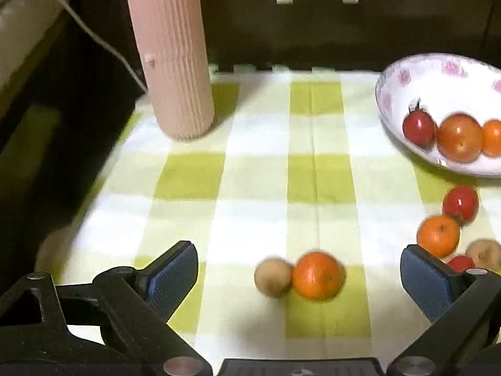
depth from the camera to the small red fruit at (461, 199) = 29.0 cm
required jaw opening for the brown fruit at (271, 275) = 2.4 cm
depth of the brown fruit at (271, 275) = 24.7 cm
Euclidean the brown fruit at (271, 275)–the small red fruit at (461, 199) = 15.8 cm
